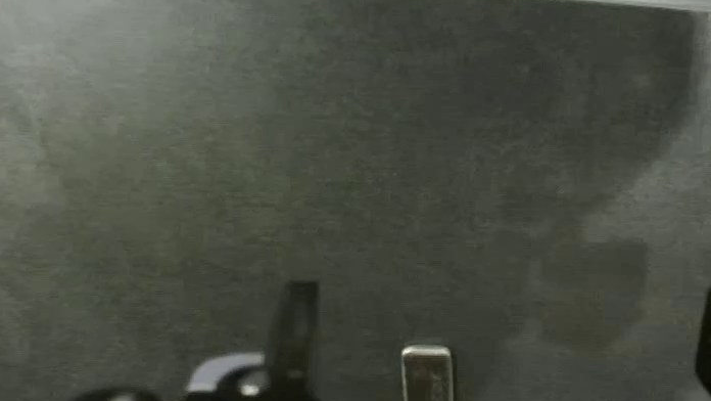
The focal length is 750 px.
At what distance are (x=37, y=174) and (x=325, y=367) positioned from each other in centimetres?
12.1

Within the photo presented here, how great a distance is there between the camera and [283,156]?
247mm

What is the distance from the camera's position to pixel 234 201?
25.5 centimetres

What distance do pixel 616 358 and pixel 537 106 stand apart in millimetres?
91

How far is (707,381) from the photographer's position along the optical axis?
6.21 inches

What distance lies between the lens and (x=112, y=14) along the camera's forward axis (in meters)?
0.242

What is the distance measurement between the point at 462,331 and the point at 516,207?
48 mm

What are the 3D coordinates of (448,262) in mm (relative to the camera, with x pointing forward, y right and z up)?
(249, 31, -21)

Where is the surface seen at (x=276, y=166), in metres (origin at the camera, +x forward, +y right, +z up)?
(0.249, -0.026, 0.011)

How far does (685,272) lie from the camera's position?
23.8 centimetres

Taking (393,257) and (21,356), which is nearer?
(393,257)

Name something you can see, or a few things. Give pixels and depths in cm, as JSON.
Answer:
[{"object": "countertop", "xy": [335, 152], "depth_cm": 24.4}]

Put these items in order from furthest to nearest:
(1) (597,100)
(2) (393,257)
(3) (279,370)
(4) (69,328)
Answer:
(4) (69,328), (2) (393,257), (1) (597,100), (3) (279,370)

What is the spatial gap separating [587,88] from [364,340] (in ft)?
0.370

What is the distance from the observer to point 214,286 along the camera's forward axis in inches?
10.45

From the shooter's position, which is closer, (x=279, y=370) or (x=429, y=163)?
(x=279, y=370)

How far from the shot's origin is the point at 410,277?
253 millimetres

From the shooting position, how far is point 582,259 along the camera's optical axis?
0.242m
